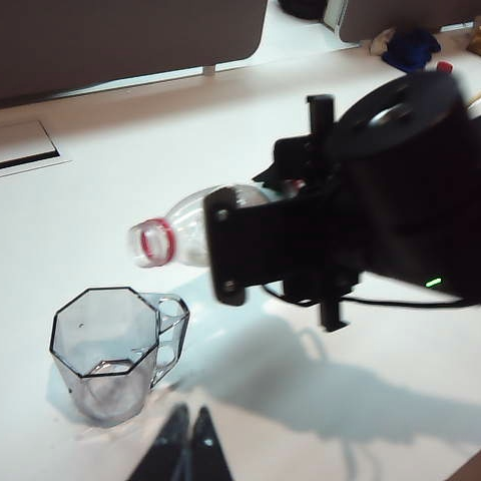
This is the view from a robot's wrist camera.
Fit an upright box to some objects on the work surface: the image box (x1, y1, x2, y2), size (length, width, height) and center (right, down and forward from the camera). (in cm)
- clear glass mug: [50, 287, 189, 425]; [10.1, 7.5, 10.4]; [-9.7, 10.1, 38.2] cm

